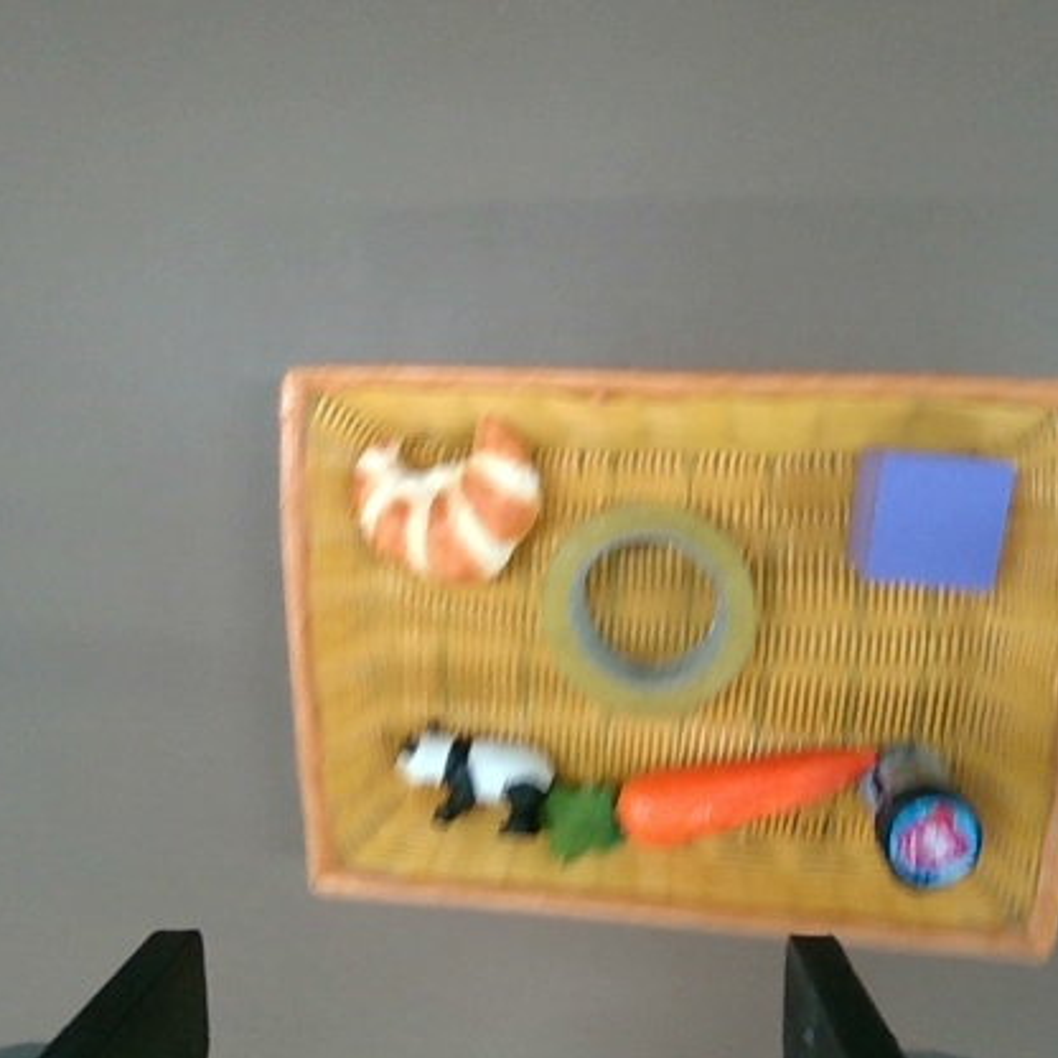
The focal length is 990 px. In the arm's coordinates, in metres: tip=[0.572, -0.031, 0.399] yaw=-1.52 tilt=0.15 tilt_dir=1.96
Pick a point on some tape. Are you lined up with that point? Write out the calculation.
Tape: at (632, 685)
Going straight down, the gripper lands at: (642, 631)
Error right in the picture ≈ -0.004 m
Error up in the picture ≈ -0.025 m
Picture right, in the arm's axes = (cos(yaw), sin(yaw)) = (cos(-1.52), sin(-1.52)) = (0.051, -0.999)
Picture up, in the arm's axes = (-sin(yaw), cos(yaw)) = (0.999, 0.051)
Move = error right × picture right + error up × picture up = -0.004 × (0.051, -0.999) + (-0.025) × (0.999, 0.051) = (-0.025, 0.003) m
Target = tip + move = (0.572, -0.031) + (-0.025, 0.003) = (0.547, -0.028) m
Distance to move = √((-0.025)² + 0.003²) = 0.025 m
Lined up (within 0.02 m)? 0.025 ≥ 0.02, so no
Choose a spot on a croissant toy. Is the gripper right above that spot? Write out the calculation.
Croissant toy: at (451, 522)
Going straight down, the gripper lands at: (642, 631)
Error right in the picture ≈ -0.095 m
Error up in the picture ≈ 0.066 m
Picture right, in the arm's axes = (cos(yaw), sin(yaw)) = (cos(-1.52), sin(-1.52)) = (0.051, -0.999)
Picture up, in the arm's axes = (-sin(yaw), cos(yaw)) = (0.999, 0.051)
Move = error right × picture right + error up × picture up = -0.095 × (0.051, -0.999) + 0.066 × (0.999, 0.051) = (0.061, 0.098) m
Target = tip + move = (0.572, -0.031) + (0.061, 0.098) = (0.633, 0.067) m
Distance to move = √(0.061² + 0.098²) = 0.115 m
Lined up (within 0.02 m)? 0.115 ≥ 0.02, so no
